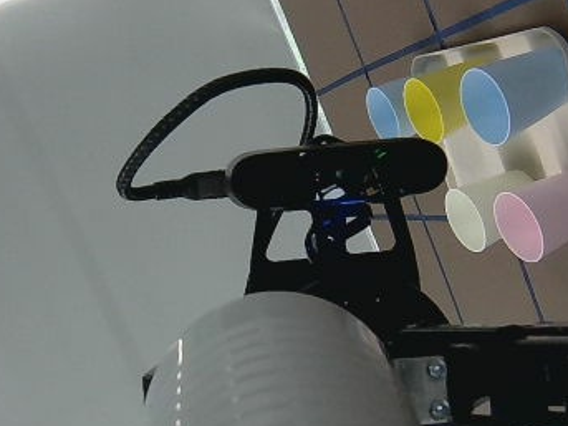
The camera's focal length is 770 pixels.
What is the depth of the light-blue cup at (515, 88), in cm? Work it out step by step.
True span ~ 6.4 cm
Endpoints: (506, 61), (528, 127)
Apparent span = sqrt((528 - 506)**2 + (127 - 61)**2) = 70 px
Distance from the camera = focal length * true span / apparent span = 770 * 6.4 / 70 = 70.4 cm
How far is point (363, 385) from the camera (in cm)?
15.8
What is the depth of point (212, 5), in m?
1.758
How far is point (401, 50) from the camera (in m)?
1.012
